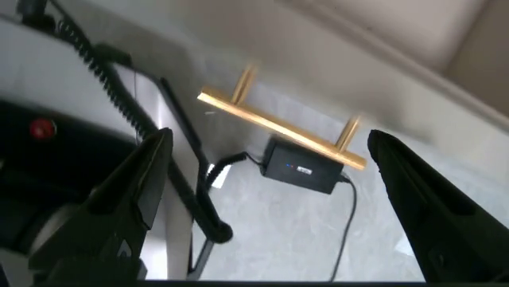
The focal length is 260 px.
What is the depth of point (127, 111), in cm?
37.9
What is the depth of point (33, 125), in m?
0.394
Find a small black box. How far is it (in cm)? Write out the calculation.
Pixel: (306, 166)
Opposite edges: (264, 154), (338, 180)
Span in pixels = √((338 − 264)² + (180 − 154)²) = 78 px
True span ≈ 24.1 cm
Depth = focal length × true span ÷ span in pixels = 260 × 24.1 ÷ 78 = 80.3 cm
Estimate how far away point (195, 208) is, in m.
0.471
